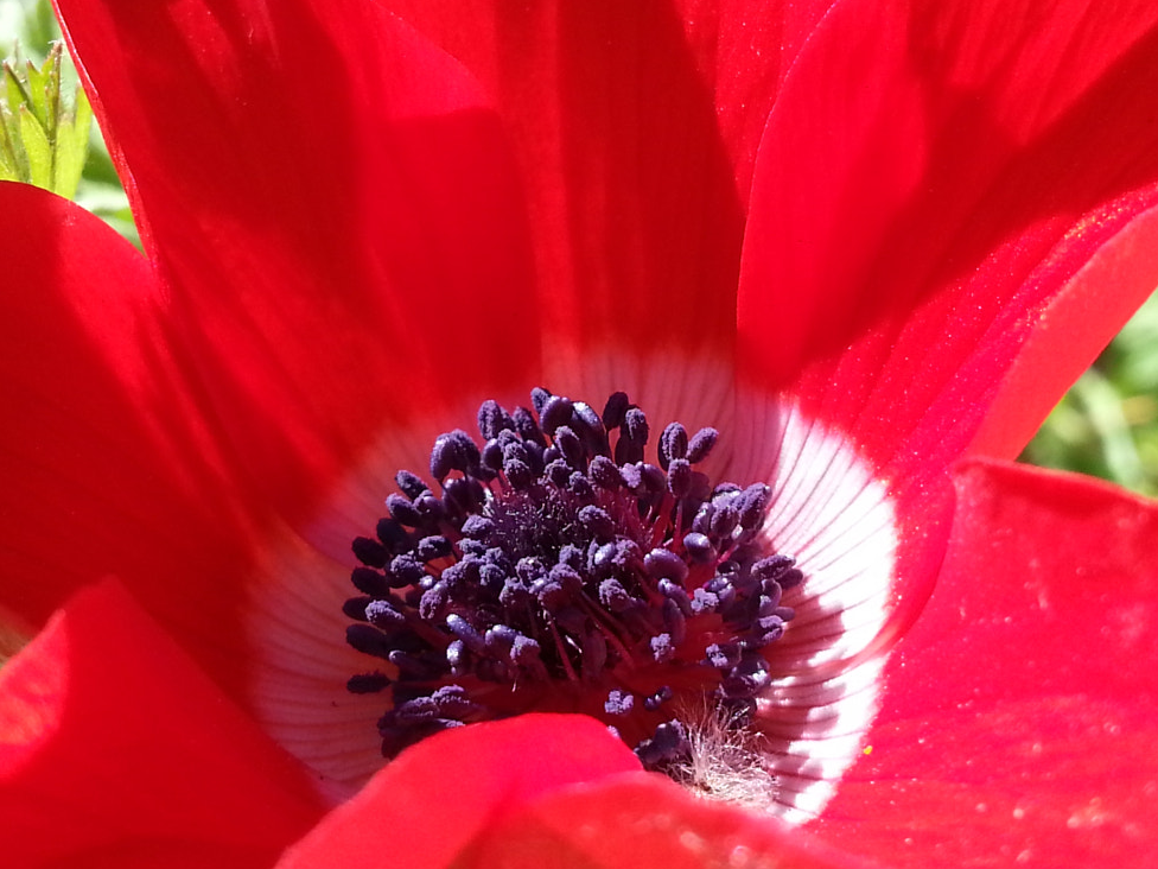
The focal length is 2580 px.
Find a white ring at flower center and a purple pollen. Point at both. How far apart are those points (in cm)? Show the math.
White ring at flower center: at (750, 450), depth ~ 9.2 cm
Purple pollen: at (570, 579), depth ~ 8.4 cm
Gap in the image plane ~ 0.8 cm
Depth gap = 9.2 - 8.4 = 0.8 cm
Straight-line distance = sqrt(gap in the image plane**2 + depth gap**2) = sqrt(0.8**2 + 0.8**2) = 1.1 cm
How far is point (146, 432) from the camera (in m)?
0.08
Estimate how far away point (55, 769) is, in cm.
6.5
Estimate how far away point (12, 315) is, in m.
0.08
